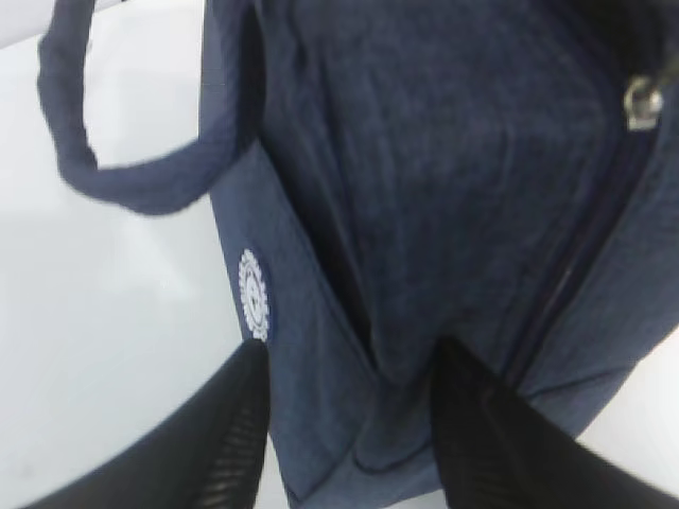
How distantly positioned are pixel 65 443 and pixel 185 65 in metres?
0.256

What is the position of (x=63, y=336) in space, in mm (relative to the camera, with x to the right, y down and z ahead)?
(-143, 52, 273)

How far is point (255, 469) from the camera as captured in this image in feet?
0.340

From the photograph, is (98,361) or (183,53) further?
(183,53)

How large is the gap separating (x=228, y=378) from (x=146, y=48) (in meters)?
0.355

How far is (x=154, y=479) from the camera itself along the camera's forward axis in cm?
6.7

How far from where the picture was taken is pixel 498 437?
77 mm

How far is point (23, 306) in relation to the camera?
28.3 cm

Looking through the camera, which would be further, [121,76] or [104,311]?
[121,76]

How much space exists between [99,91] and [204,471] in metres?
0.356

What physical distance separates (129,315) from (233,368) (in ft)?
0.656

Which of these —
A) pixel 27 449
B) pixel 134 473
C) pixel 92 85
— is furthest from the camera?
pixel 92 85

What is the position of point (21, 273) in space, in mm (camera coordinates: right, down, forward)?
(-177, 20, 294)

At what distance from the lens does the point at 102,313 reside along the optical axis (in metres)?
0.279

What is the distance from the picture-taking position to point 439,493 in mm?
223

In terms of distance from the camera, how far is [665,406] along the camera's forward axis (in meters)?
0.243

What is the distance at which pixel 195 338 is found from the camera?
0.881 ft

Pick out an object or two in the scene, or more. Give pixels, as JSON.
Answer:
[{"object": "round white logo", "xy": [254, 293]}]
